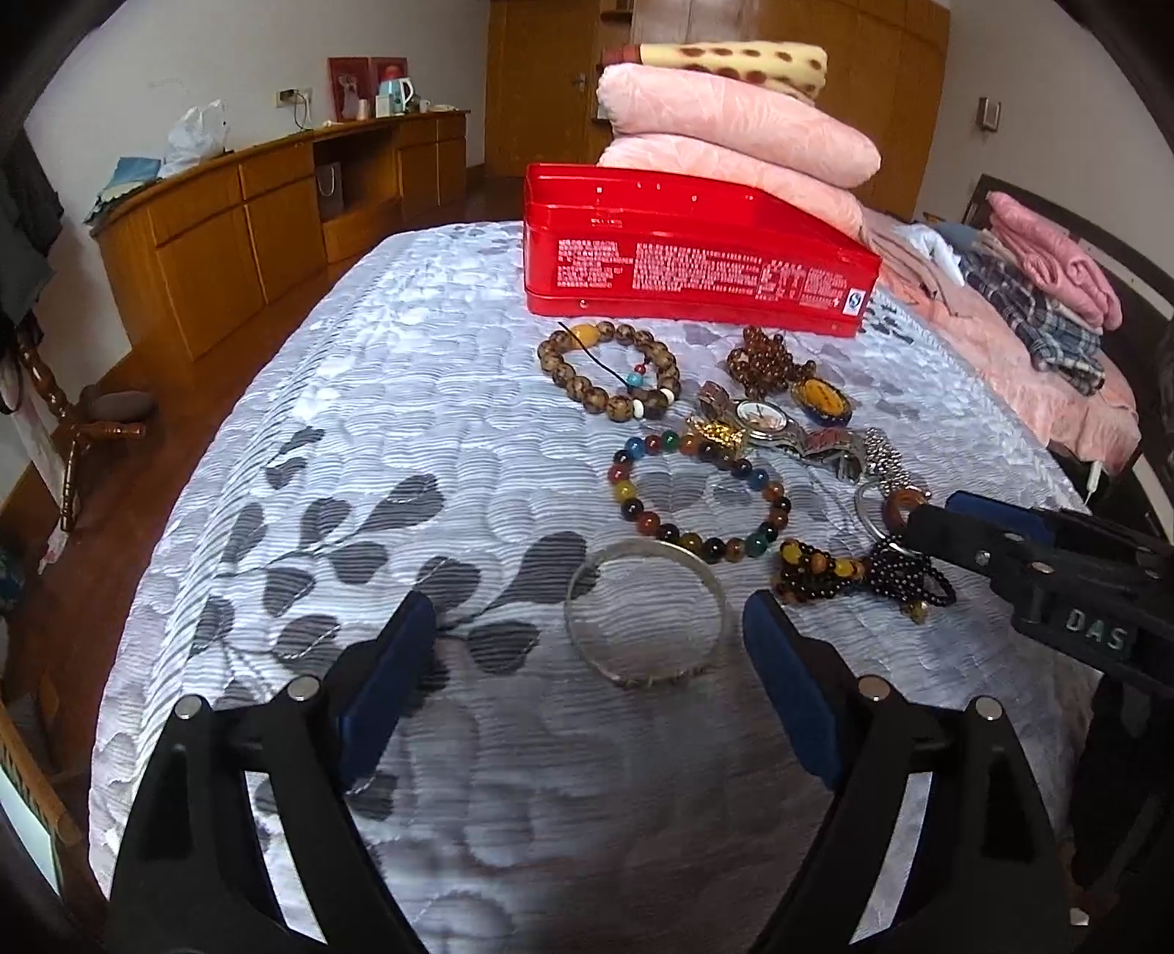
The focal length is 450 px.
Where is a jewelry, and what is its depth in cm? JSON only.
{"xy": [715, 548], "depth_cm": 14.3}
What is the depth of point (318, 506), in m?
0.146
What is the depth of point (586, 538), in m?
0.148
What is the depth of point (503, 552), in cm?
14.1
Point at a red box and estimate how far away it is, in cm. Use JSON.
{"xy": [617, 243], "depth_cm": 22.5}
